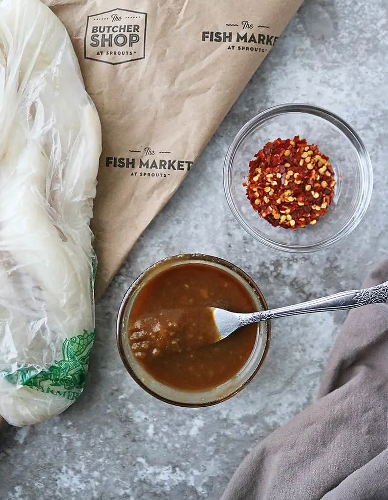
> Any idea how wide the glass bowl rim seen at <190, 258> is, in m? Answer in JSON.
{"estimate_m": 0.090}
> How wide is the small glass bowl seen at <186, 394> where the fingers would close on it, in m? Answer in JSON.
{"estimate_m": 0.089}
> i wonder if the crushed red pepper seen at <290, 183> is wider than 0.04 meters
Answer in JSON.
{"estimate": true}
> Do you know how wide the bowl of brown sauce seen at <189, 330> is, in m? Answer in JSON.
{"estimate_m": 0.088}
> Find the distance between the glass bowl rim seen at <190, 258> and the small glass bowl seen at <186, 394>. Answer in m. Answer in JSON.
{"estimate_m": 0.079}
> How far from the camera would you say the bowl of brown sauce seen at <189, 330> is, in m? Answer in JSON.
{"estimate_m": 0.462}
